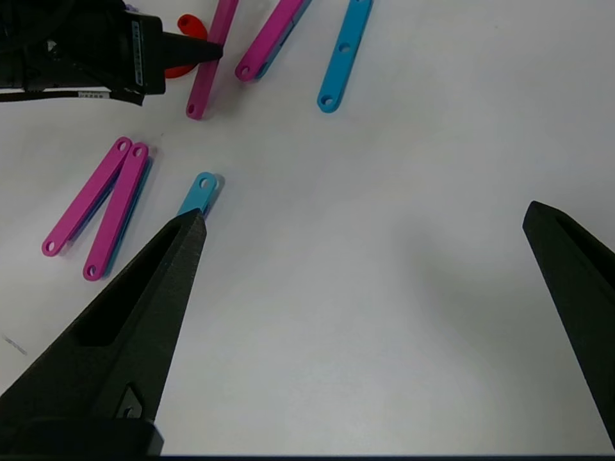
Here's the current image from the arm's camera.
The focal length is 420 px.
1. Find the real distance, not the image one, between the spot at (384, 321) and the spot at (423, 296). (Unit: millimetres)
32 millimetres
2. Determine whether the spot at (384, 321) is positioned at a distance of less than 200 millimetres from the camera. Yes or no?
No
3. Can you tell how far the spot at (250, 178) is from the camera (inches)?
13.9 inches
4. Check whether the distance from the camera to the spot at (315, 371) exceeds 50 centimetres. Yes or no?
No
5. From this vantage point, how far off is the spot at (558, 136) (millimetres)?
281 millimetres
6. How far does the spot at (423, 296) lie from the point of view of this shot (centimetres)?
28.2 centimetres
